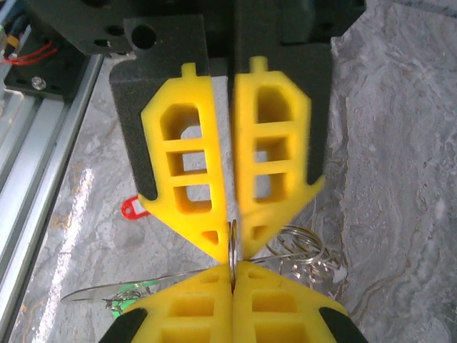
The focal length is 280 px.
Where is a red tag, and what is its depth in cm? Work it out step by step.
Position in the image: (132, 207)
Endpoints: (126, 200), (138, 218)
Size in pixels = sqrt((138 - 126)^2 + (218 - 200)^2) = 22 px
Actual size: about 2.2 cm
Distance from the camera = focal length * actual size / size in pixels = 280 * 2.2 / 22 = 28.0 cm
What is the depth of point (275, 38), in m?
0.071
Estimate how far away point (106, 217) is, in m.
0.268
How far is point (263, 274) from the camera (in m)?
0.081
